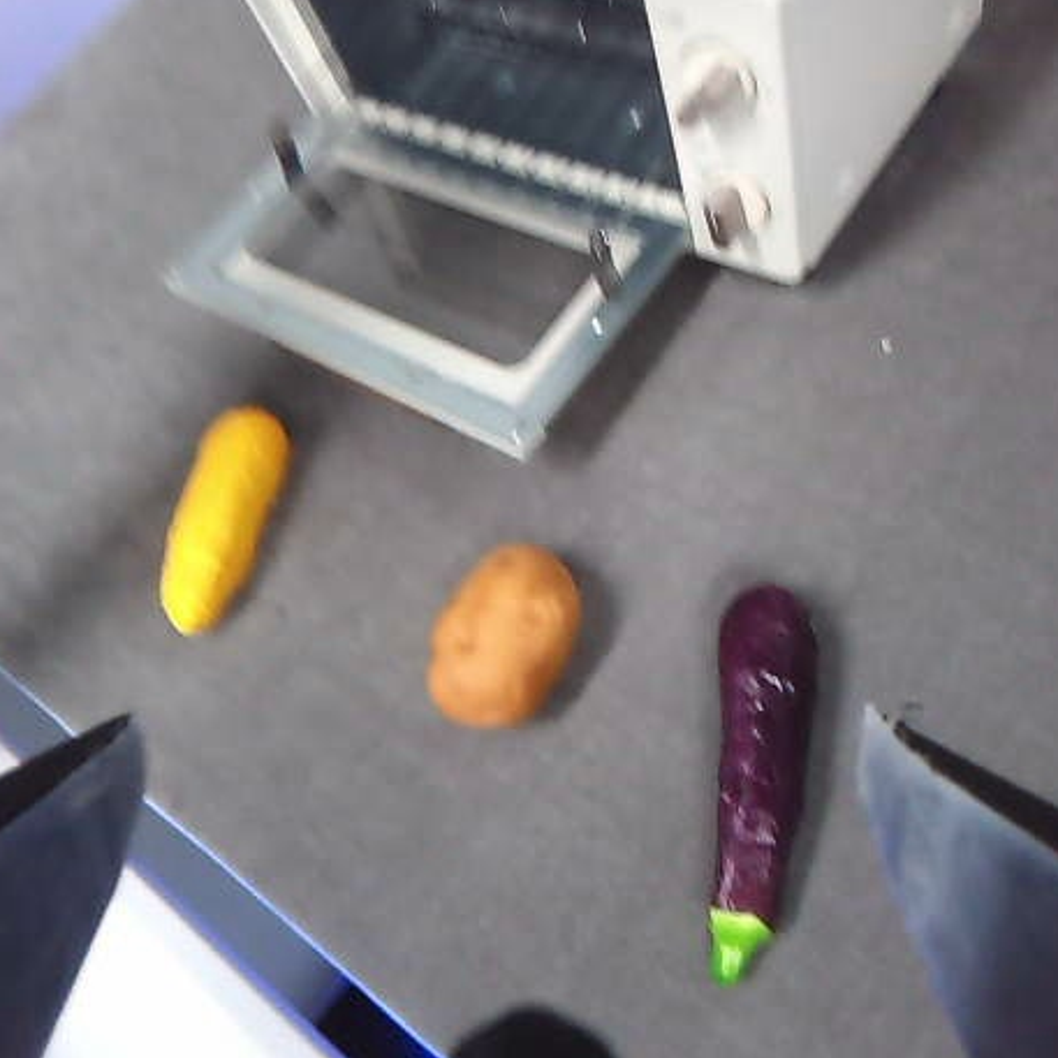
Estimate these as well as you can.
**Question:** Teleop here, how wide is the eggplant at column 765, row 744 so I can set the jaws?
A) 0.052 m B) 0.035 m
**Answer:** B

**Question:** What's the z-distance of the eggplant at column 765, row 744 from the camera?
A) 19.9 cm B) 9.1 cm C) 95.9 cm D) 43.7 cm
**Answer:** D

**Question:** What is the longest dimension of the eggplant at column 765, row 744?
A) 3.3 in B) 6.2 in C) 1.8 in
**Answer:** B

